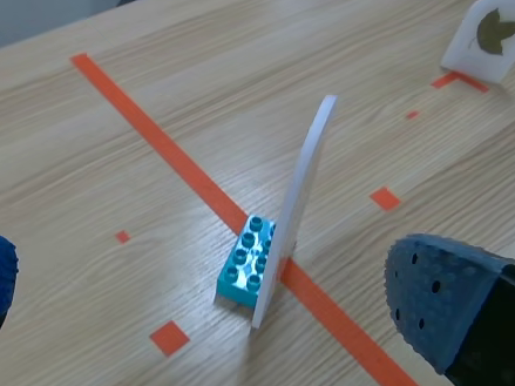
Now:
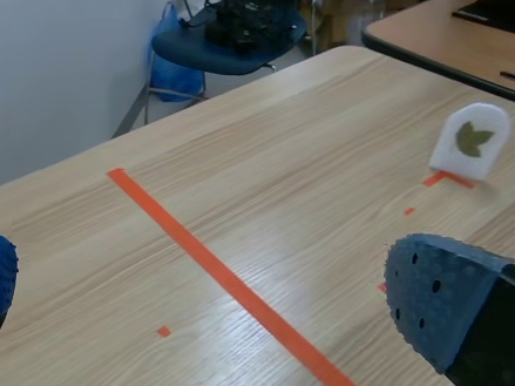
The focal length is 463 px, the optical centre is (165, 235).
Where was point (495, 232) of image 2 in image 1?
[505, 144]
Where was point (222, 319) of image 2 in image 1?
[190, 226]
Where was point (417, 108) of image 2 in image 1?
[432, 1]
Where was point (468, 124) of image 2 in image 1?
[494, 13]
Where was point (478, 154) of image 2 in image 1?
[499, 51]
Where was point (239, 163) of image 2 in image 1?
[223, 54]
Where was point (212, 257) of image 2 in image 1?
[184, 157]
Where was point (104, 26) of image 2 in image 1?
out of view
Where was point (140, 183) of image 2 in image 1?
[106, 72]
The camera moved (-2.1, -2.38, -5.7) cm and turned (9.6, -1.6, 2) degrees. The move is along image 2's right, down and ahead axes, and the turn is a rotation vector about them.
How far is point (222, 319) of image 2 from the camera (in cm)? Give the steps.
Match in image 1: (190, 226)
Lens distortion: small
With the camera's turn undone = (190, 226) rotated by (-9.6, 1.6, -2) degrees = (204, 303)
Parallax in x = 204 - 222 = -18 px
Pixels from centre = 204 - 165 = 39 px
Depth = (focal length * move right - pixels from centre * move ahead) / parallax = (463 * (-2.1) - 39 * (-5.7)) / (-18) = (-972.3 - (-222.3)) / (-18) = -750 / (-18) = 41.7 cm
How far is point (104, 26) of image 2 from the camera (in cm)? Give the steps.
Match in image 1: out of view, so can't triangulate
Depth by eye ≈ 142.7 cm
